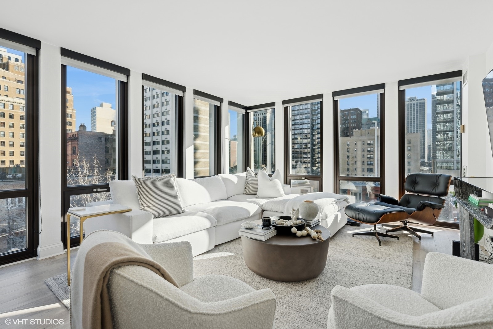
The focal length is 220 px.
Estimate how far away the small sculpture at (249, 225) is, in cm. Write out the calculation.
Edge pixels: (241, 225), (256, 225)
Real size: about 14.8 cm
Size in the image = 256 - 241 = 15 px
Depth = focal length * real size / size in the image = 220 * 14.8 / 15 = 217.1 cm
